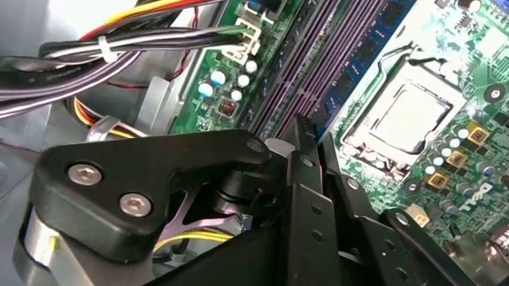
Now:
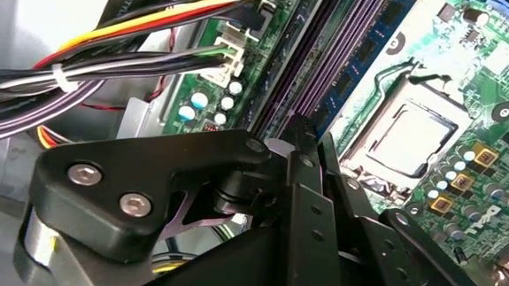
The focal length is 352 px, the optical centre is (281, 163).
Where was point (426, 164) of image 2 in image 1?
[423, 141]
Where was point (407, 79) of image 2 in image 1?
[407, 61]
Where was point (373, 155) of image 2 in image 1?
[374, 132]
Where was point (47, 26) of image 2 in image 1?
[78, 9]
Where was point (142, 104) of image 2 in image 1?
[164, 83]
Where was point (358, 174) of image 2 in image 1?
[360, 151]
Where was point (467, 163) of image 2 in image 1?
[462, 141]
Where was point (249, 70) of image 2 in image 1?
[263, 51]
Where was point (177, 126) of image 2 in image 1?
[195, 103]
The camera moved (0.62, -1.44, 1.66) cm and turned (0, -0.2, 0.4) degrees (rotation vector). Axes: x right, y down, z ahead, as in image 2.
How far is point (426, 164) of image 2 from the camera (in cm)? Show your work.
Same point in image 1: (423, 141)
Lens distortion: small
With the camera's turn undone = (423, 141) rotated by (0, 0.2, -0.4) degrees = (424, 140)
Parallax in y = 140 - 164 = -24 px
Pixels from centre = 140 - 163 = -23 px
Depth = (focal length * move down - pixels from centre * move ahead) / parallax = (352 * (-1.44) - (-23) * 1.66) / (-24) = (-506.88 - (-38.18)) / (-24) = -468.7 / (-24) = 19.5 cm
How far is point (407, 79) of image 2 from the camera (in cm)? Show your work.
Same point in image 1: (407, 61)
Lens distortion: small
With the camera's turn undone = (407, 61) rotated by (0, 0.2, -0.4) degrees = (408, 60)
Parallax in y = 60 - 79 = -19 px
Pixels from centre = 60 - 163 = -103 px
Depth = (focal length * move down - pixels from centre * move ahead) / parallax = (352 * (-1.44) - (-103) * 1.66) / (-19) = (-506.88 - (-170.98)) / (-19) = -335.9 / (-19) = 17.7 cm
